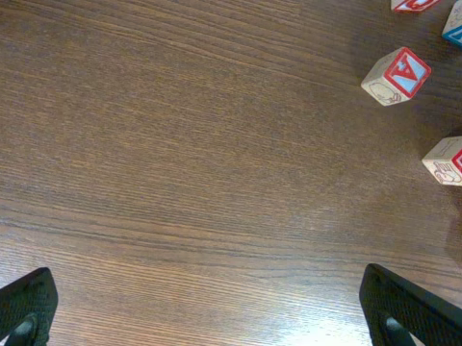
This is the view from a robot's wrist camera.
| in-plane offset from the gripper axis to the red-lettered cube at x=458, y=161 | Right 19.5 cm, down 2.6 cm. |
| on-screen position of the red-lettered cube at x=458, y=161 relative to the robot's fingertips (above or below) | Above. |
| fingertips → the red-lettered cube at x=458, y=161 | 24.9 cm. |
